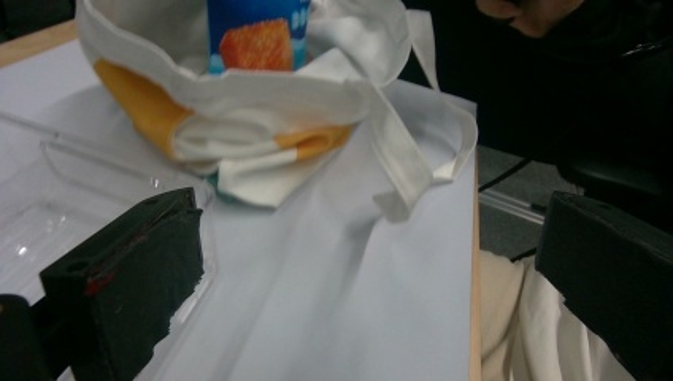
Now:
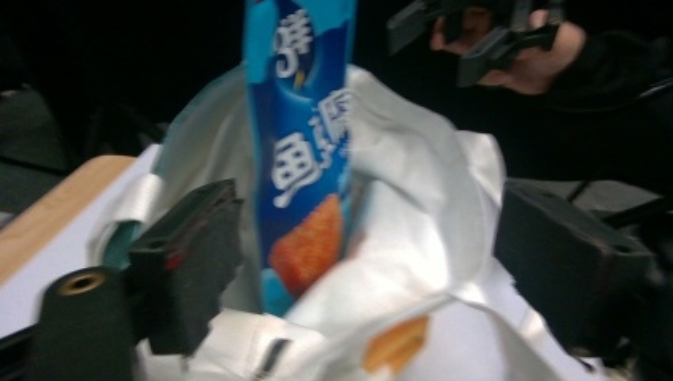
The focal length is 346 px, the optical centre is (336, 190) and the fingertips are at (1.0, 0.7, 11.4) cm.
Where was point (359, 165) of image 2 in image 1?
[323, 34]
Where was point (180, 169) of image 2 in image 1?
out of view
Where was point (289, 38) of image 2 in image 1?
out of view
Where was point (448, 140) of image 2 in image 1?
[399, 22]
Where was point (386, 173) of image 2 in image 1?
[343, 43]
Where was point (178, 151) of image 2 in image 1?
out of view
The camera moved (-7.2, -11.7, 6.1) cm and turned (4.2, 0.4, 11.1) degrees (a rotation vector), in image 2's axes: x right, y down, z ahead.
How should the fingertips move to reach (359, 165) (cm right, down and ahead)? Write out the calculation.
Match in image 1: (323, 34)
Lens distortion: small
Corrected for the turn = (323, 34) rotated by (-4.2, -0.4, -11.1) degrees = (294, 69)
Shift in y = 69 - 165 = -96 px
Pixels from centre = 69 - 190 = -121 px
Depth = (focal length × move down - pixels from centre × move ahead) / shift = (346 × (-11.7) - (-121) × 6.1) / (-96) = (-4048.2 - (-738.1)) / (-96) = -3310.1 / (-96) = 34.5 cm
Right of the camera = (x - centre x) × depth / focal length = (359 - 336) × 34.5 / 346 = 2.3 cm
Down from the camera = (y - centre y) × depth / focal length = (165 - 190) × 34.5 / 346 = -2.5 cm
Offset = (right, down, depth) - fingertips = (2.3, -2.5, 34.5) - (1.0, 0.7, 11.4) = (1.3, -3.2, 23.1) cm
Would the fingertips close on that exact spot? no
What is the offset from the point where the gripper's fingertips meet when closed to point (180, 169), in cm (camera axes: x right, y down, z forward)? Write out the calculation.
Match in image 1: out of view, so can't triangulate
Estimated depth ≈ 21.5 cm
Right of the camera = (x - centre x) × depth / focal length = (180 - 336) × 21.5 / 346 = -9.7 cm
Down from the camera = (y - centre y) × depth / focal length = (169 - 190) × 21.5 / 346 = -1.3 cm
Offset = (right, down, depth) - fingertips = (-9.7, -1.3, 21.5) - (1.0, 0.7, 11.4) = (-10.7, -2.0, 10.1) cm
Would the fingertips close on that exact spot? no
